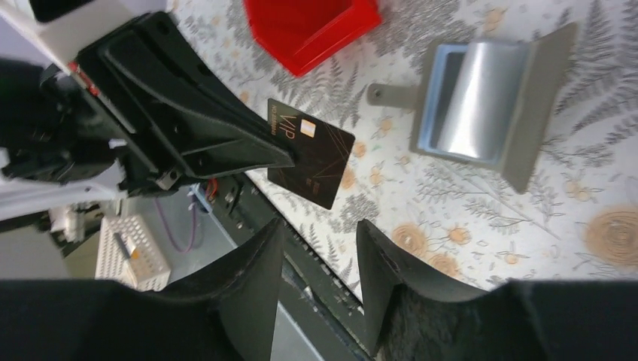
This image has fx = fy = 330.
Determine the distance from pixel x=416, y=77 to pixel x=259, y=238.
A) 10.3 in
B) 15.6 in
A) 10.3 in

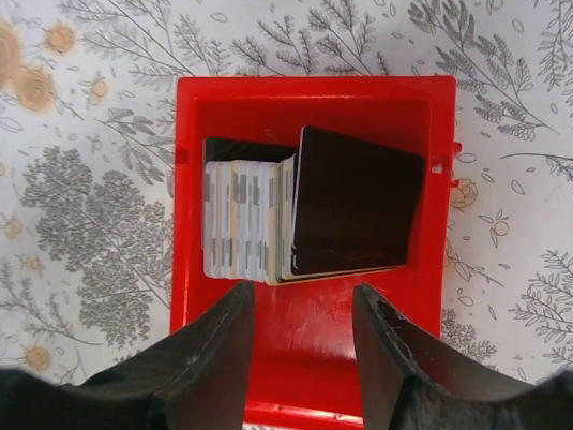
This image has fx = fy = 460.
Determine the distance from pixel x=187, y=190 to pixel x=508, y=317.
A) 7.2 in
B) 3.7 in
A) 7.2 in

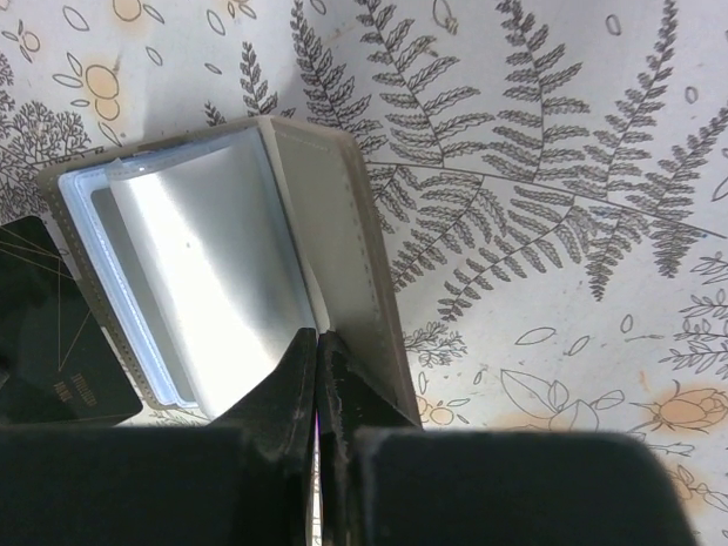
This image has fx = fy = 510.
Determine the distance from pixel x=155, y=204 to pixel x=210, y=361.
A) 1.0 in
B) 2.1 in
B) 2.1 in

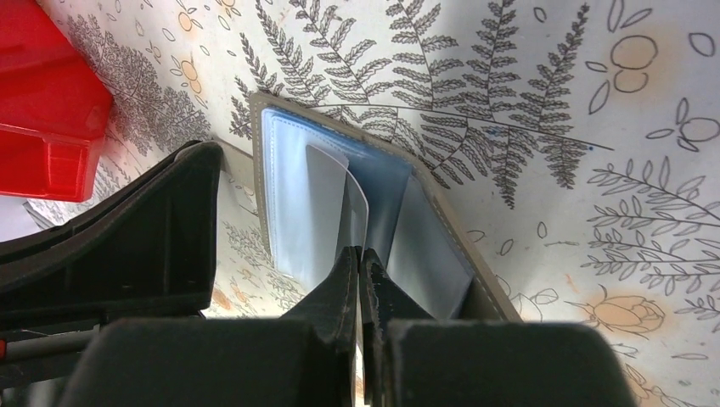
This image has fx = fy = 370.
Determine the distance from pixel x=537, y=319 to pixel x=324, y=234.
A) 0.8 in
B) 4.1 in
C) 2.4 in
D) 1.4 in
B) 4.1 in

